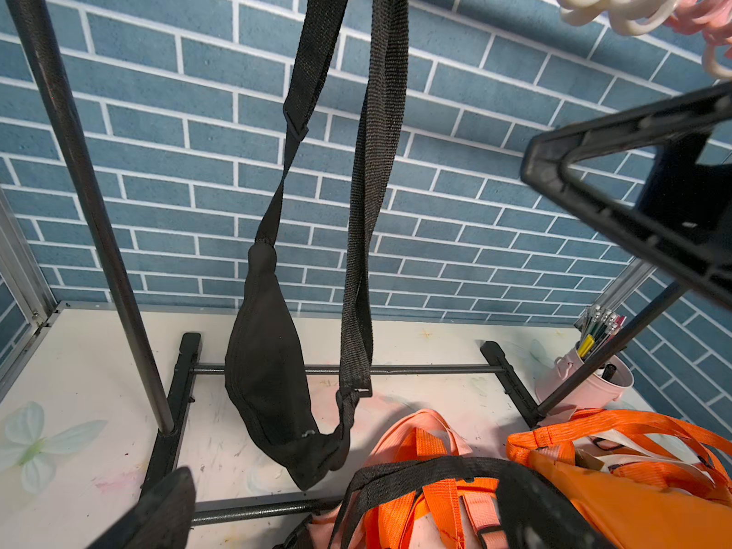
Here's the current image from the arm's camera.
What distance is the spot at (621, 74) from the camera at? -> approx. 49.6 centimetres
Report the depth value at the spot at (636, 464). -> approx. 49.3 centimetres
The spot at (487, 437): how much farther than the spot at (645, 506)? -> approx. 15.7 centimetres
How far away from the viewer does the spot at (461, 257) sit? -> approx. 64.0 centimetres
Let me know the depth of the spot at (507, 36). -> approx. 43.1 centimetres
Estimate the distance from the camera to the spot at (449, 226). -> approx. 58.6 centimetres
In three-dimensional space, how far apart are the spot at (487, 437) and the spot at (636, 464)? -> approx. 22.8 centimetres
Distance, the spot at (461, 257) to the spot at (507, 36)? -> approx. 33.2 centimetres
